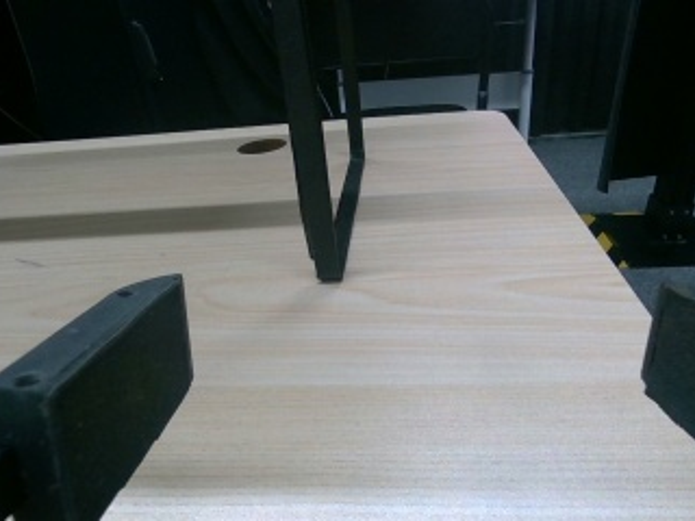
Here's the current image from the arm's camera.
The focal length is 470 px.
From the viewpoint of this photo, the surface at <478, 163> is 66.2 centimetres away.
A straight line from the surface at <231, 202> to the surface at <329, 31> would be 76.6 centimetres long.
In camera coordinates, the surface at <231, 202> has a depth of 62.0 centimetres.
